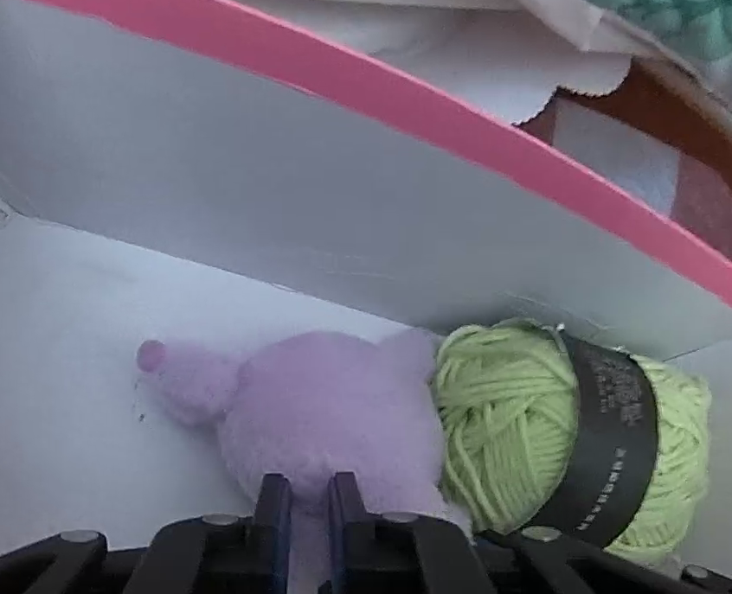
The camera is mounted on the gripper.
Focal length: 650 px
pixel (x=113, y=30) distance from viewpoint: 118mm
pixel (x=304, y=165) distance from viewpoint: 157mm
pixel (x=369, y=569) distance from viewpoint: 90mm
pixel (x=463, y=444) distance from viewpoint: 187mm
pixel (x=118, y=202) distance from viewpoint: 175mm
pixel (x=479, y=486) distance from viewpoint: 183mm
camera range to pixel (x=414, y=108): 139mm
